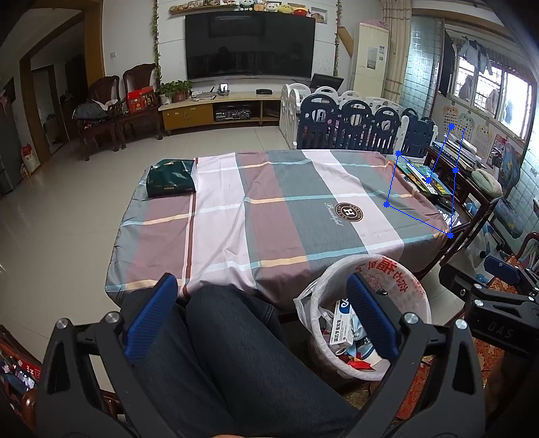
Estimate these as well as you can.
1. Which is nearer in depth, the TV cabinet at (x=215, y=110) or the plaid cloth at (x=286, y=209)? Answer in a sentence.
It looks like the plaid cloth is nearer.
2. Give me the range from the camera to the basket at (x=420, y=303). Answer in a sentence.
I'd estimate 32.6 centimeters.
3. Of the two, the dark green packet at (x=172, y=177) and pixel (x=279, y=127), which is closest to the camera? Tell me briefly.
Should be the dark green packet at (x=172, y=177).
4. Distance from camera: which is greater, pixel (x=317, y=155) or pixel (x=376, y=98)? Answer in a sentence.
Pixel (x=376, y=98), it's more distant.
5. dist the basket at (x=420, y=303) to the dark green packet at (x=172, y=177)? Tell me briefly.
Around 72.7 centimeters.
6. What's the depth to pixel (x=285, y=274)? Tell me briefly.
Roughly 40.3 centimeters.
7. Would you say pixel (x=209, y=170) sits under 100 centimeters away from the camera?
yep
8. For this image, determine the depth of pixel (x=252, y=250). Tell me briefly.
Maybe 44.4 centimeters.
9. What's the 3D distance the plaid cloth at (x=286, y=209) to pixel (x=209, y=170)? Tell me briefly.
~31.9 centimeters
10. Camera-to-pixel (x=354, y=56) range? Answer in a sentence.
It's roughly 200.5 centimeters from the lens.
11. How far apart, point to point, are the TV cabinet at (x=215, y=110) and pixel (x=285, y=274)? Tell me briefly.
233.9 centimeters
